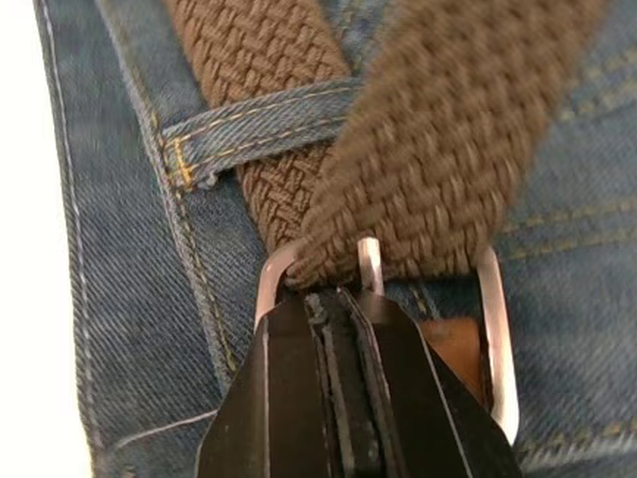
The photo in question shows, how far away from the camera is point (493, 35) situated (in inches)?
3.44

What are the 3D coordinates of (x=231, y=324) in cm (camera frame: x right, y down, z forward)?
(-1.6, 1.5, 10.3)

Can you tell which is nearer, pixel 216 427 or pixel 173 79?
pixel 216 427

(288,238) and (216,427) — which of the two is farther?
(288,238)

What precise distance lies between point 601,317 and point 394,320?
4.2cm

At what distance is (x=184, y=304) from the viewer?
0.106m

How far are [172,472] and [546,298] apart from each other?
70 millimetres

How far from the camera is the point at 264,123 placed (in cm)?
10.8

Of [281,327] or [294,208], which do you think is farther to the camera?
[294,208]

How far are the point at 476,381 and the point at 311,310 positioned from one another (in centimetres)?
3.0

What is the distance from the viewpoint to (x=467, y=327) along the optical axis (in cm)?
9.0

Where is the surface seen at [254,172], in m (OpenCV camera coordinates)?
(-0.012, -0.012, 0.108)

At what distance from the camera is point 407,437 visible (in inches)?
2.31

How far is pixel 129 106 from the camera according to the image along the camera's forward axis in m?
0.128

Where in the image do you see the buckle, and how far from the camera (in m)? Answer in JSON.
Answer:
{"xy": [495, 343], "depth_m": 0.089}

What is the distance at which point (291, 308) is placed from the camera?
79mm

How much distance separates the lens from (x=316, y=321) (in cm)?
7.5

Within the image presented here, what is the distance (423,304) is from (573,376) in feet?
0.085
